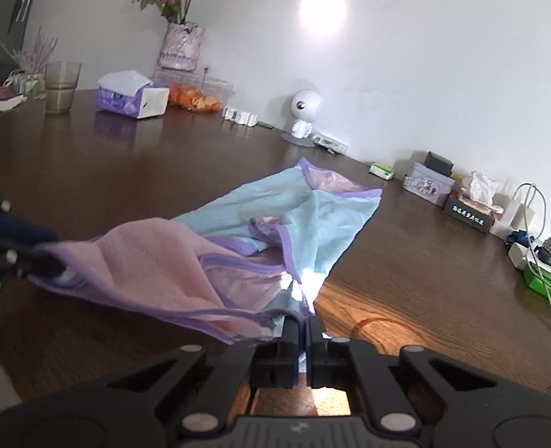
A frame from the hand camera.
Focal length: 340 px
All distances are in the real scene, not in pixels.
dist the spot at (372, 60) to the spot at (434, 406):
818 mm
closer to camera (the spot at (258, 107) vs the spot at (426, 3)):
The spot at (426, 3)
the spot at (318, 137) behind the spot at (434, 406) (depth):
744 mm
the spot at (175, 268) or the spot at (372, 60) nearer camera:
The spot at (175, 268)
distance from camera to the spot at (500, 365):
236 mm
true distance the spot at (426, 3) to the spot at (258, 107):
540 mm
